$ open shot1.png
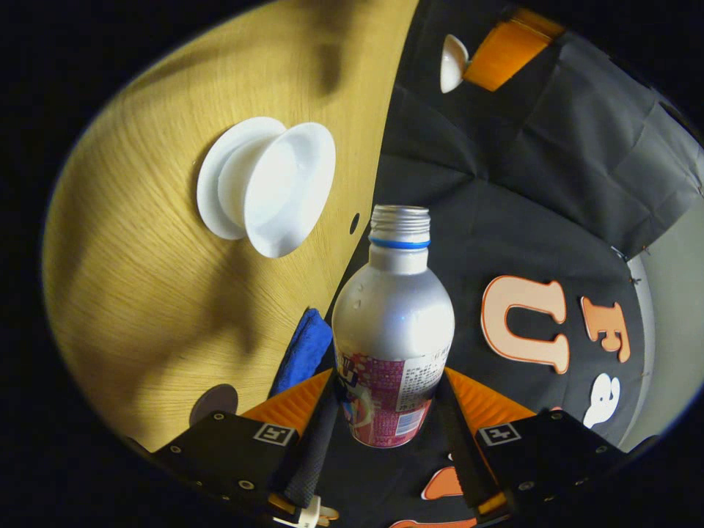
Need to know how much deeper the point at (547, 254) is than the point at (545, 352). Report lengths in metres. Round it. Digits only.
0.20
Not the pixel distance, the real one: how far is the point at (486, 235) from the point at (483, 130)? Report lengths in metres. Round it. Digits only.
0.41
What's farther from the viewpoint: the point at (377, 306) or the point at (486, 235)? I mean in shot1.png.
point at (486, 235)
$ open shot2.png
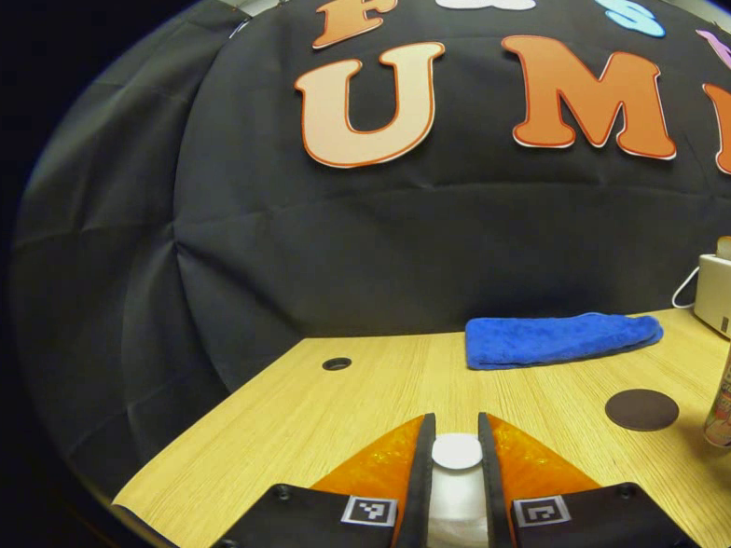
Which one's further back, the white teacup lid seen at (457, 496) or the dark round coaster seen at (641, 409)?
dark round coaster
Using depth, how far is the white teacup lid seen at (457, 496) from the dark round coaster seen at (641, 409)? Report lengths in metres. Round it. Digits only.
0.29
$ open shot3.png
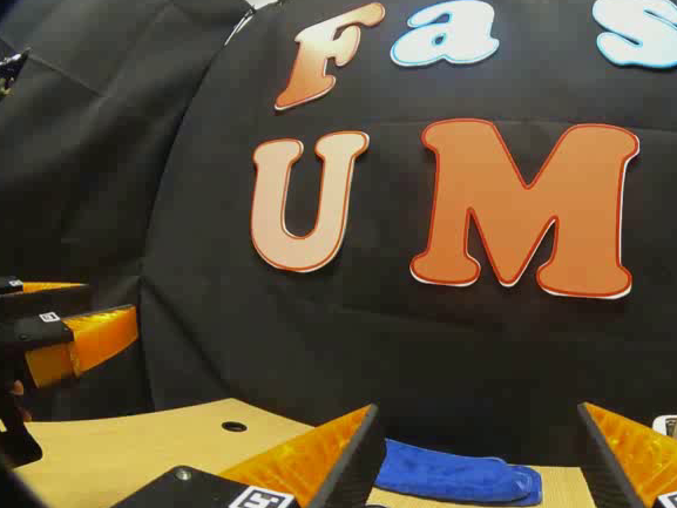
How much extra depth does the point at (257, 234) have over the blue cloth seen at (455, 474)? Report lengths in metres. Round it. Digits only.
0.36
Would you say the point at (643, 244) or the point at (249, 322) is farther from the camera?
point at (249, 322)
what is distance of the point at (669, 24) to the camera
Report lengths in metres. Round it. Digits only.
0.40
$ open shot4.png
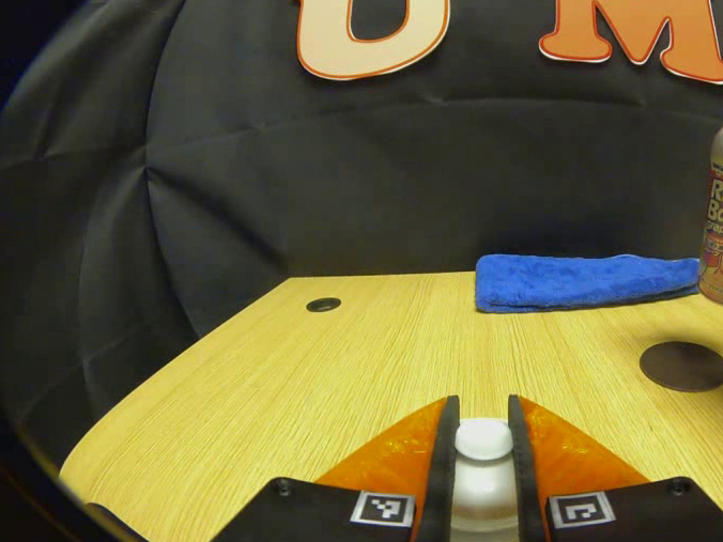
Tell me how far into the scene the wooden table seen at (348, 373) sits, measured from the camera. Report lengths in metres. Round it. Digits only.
0.34
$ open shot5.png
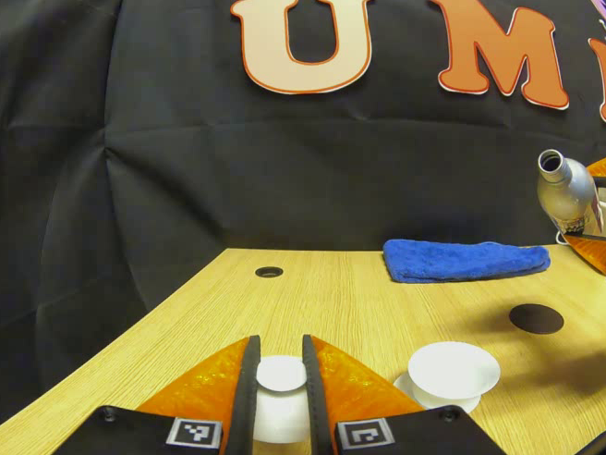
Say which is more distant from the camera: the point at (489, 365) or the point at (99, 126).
point at (99, 126)
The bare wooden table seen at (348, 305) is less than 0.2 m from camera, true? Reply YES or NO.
NO
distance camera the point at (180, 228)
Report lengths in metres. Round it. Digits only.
0.66
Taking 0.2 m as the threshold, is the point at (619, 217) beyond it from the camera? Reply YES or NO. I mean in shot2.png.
YES
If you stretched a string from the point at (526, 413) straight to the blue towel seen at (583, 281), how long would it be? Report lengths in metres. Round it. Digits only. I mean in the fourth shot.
0.36
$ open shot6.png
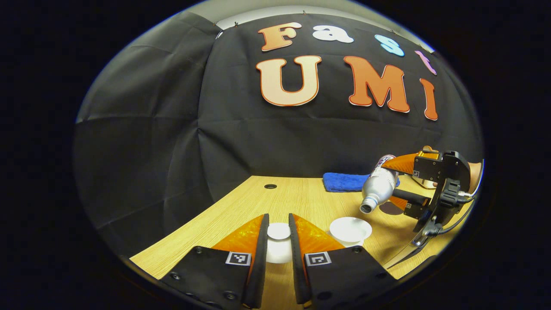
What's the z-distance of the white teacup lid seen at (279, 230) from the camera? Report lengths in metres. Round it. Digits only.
0.11
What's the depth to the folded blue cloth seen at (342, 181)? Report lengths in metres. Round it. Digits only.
0.54
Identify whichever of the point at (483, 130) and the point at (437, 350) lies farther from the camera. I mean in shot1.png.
point at (483, 130)
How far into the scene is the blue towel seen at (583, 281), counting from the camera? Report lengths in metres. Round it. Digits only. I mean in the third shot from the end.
0.39
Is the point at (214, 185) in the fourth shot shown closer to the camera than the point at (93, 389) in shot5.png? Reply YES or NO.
NO
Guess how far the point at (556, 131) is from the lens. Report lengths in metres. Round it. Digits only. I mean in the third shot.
0.51
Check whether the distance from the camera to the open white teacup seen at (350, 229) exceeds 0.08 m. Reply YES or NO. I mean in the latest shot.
YES
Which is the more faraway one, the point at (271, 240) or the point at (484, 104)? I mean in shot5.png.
point at (271, 240)
